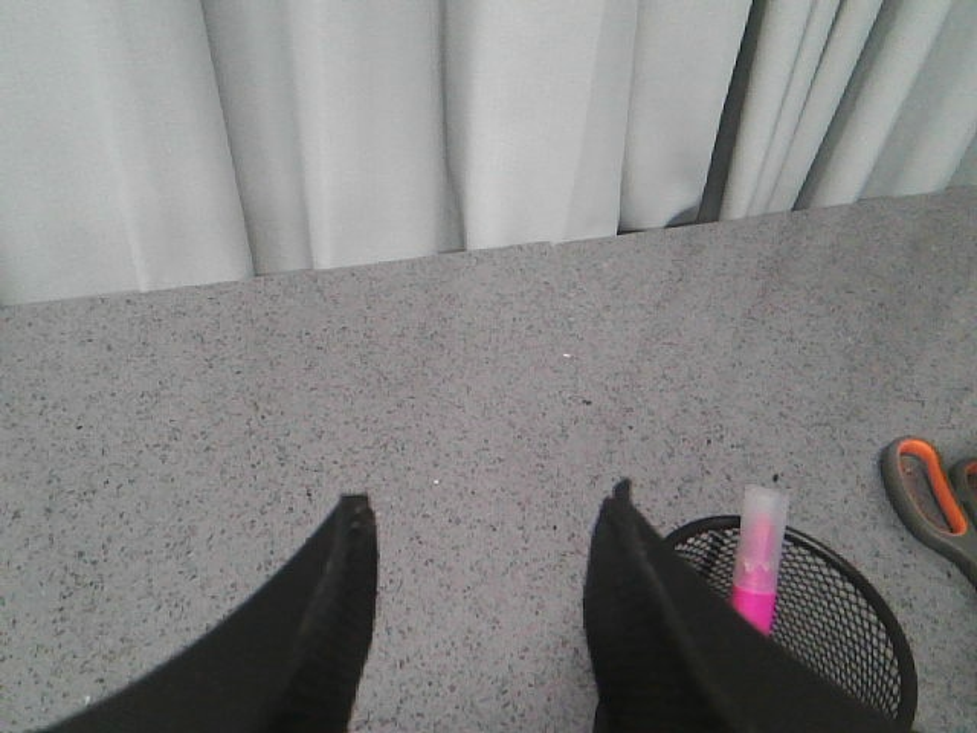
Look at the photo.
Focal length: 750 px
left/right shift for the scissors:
Right: 0.251 metres
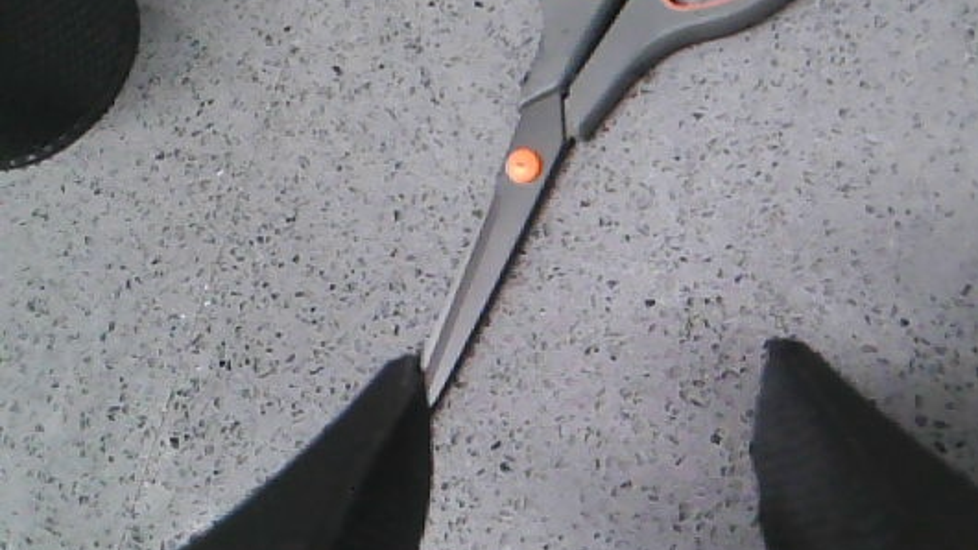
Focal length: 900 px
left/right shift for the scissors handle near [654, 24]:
Right: 0.018 metres
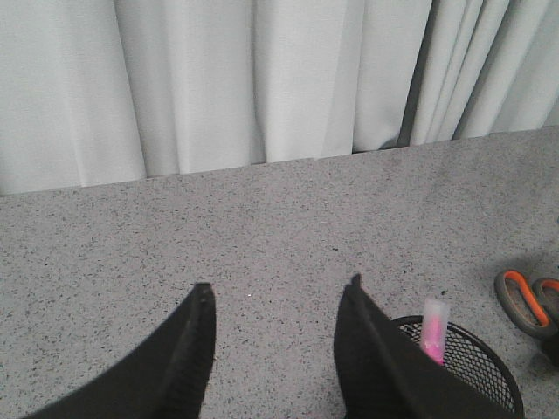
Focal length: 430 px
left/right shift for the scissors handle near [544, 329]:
Right: 0.243 metres
